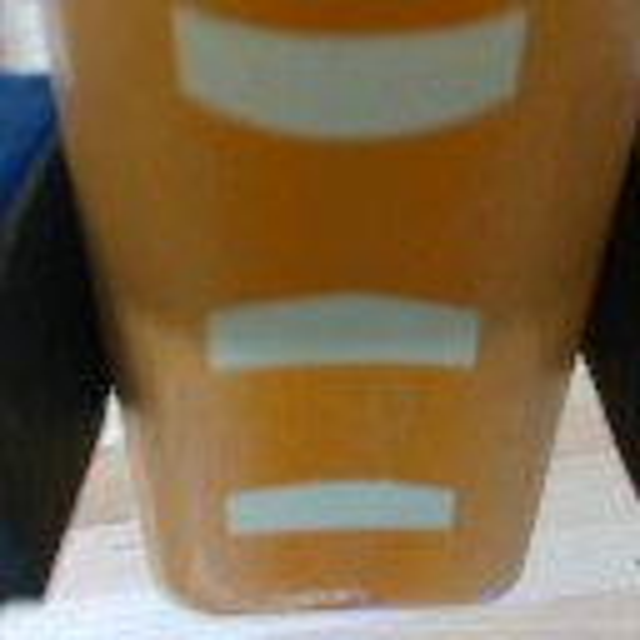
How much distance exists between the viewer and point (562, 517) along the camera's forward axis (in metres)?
0.308

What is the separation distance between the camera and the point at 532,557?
319 mm

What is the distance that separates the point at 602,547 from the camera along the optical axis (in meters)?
0.317

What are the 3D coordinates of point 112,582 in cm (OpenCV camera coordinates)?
(-10.7, 10.2, 32.1)

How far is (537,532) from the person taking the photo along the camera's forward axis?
0.312 m

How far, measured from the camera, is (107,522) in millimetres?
304

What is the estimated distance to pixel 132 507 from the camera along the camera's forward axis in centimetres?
30.1

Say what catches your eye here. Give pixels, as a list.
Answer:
- orange-brown bread [352, 327]

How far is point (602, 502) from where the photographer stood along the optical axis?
304 millimetres

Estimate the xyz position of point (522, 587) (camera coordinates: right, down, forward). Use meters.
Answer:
(0.106, 0.106, 0.327)

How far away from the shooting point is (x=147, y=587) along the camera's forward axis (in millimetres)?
323
